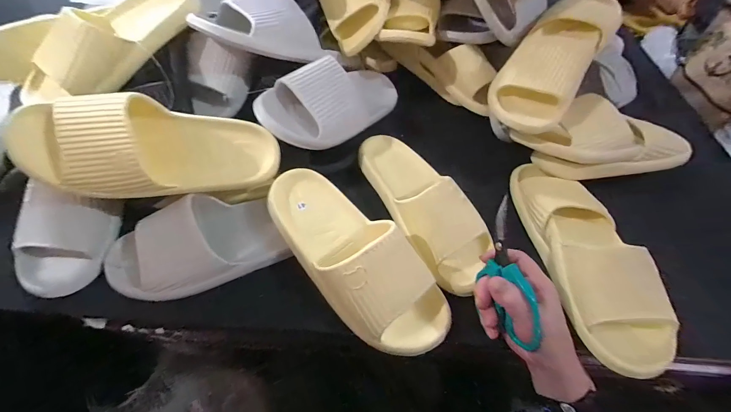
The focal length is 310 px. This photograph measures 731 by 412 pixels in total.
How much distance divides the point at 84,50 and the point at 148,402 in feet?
2.407

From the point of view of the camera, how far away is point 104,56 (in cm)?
37.1

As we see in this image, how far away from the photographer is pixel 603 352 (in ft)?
1.012

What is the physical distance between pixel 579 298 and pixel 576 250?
0.054 meters

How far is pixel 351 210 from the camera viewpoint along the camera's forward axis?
39.5 centimetres

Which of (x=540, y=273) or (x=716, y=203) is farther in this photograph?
(x=716, y=203)

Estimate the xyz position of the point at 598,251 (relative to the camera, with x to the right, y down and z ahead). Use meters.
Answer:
(0.265, 0.051, 0.355)

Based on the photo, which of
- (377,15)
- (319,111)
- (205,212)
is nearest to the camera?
(205,212)

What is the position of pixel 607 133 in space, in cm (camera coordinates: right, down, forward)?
(33.2, -9.9, 42.9)

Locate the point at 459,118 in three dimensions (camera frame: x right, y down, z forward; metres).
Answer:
(0.165, -0.153, 0.546)

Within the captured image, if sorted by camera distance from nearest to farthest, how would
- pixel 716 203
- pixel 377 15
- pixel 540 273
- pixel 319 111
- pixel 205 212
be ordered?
1. pixel 540 273
2. pixel 205 212
3. pixel 319 111
4. pixel 377 15
5. pixel 716 203

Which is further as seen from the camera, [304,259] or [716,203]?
[716,203]

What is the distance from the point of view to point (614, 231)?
0.394 m

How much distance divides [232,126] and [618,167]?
521mm

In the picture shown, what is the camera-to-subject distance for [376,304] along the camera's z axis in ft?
1.066

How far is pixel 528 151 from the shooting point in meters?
0.483

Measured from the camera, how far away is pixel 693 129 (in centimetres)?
59.7

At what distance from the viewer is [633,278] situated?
1.088ft

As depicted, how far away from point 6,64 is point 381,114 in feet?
1.929

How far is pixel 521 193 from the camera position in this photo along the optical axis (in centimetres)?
45.2

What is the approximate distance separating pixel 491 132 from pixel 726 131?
0.490 metres

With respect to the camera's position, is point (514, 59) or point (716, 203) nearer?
point (514, 59)

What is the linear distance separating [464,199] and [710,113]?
0.611m
